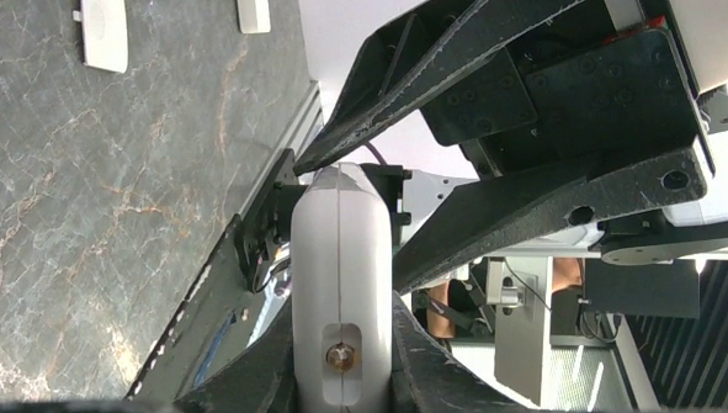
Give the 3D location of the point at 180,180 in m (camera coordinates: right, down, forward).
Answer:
(-0.134, -0.019, 0.386)

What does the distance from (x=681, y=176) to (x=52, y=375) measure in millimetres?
288

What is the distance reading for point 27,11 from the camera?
0.244 m

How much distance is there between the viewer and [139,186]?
0.335m

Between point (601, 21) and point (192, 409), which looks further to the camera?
point (601, 21)

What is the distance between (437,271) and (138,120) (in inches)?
9.13

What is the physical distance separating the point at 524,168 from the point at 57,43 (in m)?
0.233

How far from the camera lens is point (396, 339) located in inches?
3.93

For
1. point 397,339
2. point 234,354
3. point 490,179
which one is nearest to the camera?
point 397,339

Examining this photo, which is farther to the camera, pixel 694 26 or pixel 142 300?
pixel 142 300

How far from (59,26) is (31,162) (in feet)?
0.238

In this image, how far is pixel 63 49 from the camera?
26.7cm

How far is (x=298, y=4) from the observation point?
0.720 meters

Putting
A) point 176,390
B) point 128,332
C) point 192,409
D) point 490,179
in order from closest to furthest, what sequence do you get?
point 192,409 < point 490,179 < point 128,332 < point 176,390

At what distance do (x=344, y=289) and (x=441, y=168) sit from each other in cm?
80.4

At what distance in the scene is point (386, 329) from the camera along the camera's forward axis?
0.087 meters

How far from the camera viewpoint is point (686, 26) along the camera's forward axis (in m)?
0.181

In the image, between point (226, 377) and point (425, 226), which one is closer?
point (226, 377)

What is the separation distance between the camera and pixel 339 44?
2.549 ft

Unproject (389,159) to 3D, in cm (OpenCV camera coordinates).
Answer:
(4.1, -7.5, 86.9)

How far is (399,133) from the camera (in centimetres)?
84.7

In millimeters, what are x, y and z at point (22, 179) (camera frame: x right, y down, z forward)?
(-157, -12, 240)

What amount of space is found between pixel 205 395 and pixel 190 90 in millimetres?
364
